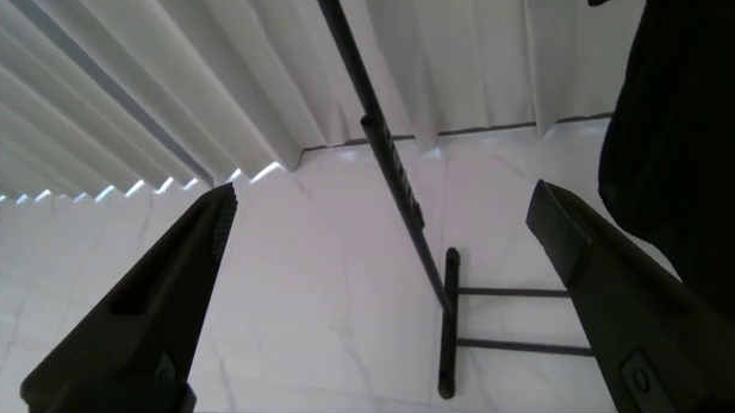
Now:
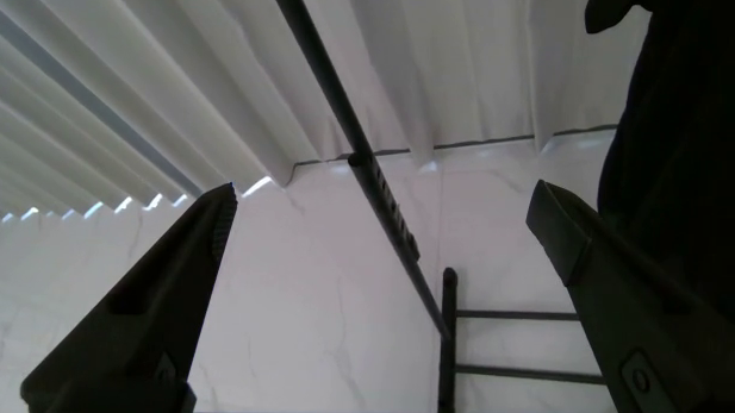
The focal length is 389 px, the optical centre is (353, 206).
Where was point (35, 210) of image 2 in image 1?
[48, 192]
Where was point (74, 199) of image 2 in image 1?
[87, 182]
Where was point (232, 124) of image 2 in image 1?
[243, 108]
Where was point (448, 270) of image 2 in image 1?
[451, 250]
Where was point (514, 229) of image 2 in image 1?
[515, 216]
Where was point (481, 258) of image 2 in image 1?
[484, 239]
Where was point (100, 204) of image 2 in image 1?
[112, 187]
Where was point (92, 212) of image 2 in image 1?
[103, 195]
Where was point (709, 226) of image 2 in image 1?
[697, 190]
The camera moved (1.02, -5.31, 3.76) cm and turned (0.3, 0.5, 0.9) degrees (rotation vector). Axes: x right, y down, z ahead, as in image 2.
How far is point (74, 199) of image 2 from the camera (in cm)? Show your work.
In image 1: (87, 182)
Lens distortion: small
Corrected for the turn = (87, 182) rotated by (-0.3, -0.5, -0.9) degrees = (82, 188)
Parallax in y = 188 − 199 = -11 px
Pixels from centre = 188 − 206 = -18 px
Depth = (focal length × move down − pixels from centre × move ahead) ÷ parallax = (389 × (-5.31) − (-18) × 3.76) ÷ (-11) = (-2065.59 − (-67.68)) ÷ (-11) = -1997.91 ÷ (-11) = 181.6 cm
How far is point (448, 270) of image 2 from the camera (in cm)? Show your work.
In image 1: (451, 250)
Lens distortion: small
Corrected for the turn = (451, 250) rotated by (-0.3, -0.5, -0.9) degrees = (448, 250)
Parallax in y = 250 − 270 = -20 px
Pixels from centre = 250 − 206 = 44 px
Depth = (focal length × move down − pixels from centre × move ahead) ÷ parallax = (389 × (-5.31) − 44 × 3.76) ÷ (-20) = (-2065.59 − 165.44) ÷ (-20) = -2231.03 ÷ (-20) = 111.6 cm
